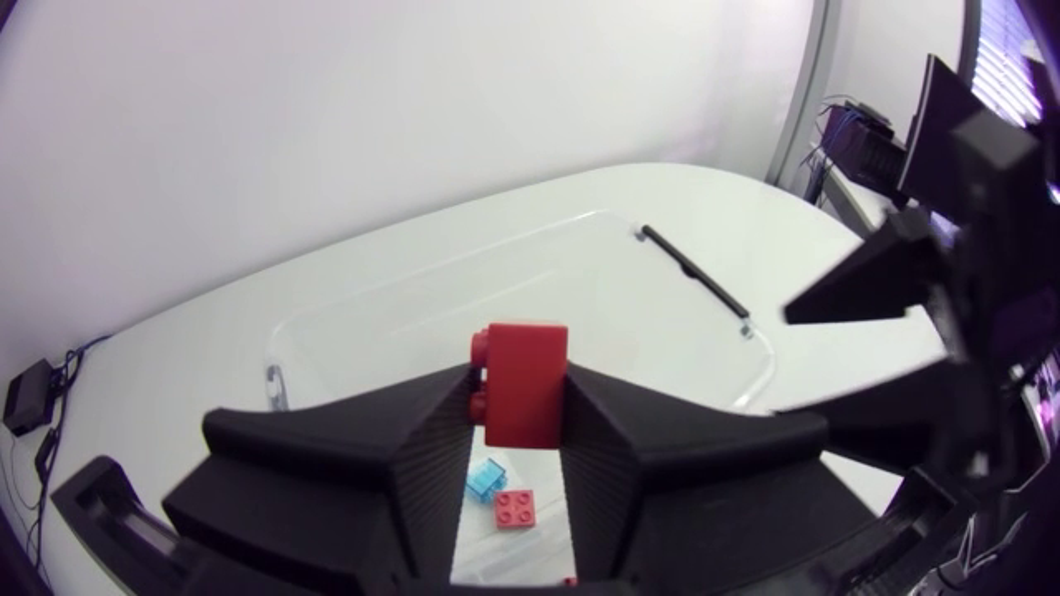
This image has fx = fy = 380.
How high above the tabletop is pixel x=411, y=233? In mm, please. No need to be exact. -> 0
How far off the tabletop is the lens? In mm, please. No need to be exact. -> 342
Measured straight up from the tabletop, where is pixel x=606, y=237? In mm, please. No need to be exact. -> 157
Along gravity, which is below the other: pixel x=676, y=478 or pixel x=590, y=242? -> pixel x=590, y=242
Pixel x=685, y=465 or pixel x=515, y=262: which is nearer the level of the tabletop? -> pixel x=515, y=262
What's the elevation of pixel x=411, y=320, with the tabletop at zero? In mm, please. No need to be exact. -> 144
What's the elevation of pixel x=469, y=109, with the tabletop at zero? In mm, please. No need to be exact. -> 156
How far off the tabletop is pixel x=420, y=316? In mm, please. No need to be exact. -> 144
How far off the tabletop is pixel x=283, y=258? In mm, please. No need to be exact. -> 0
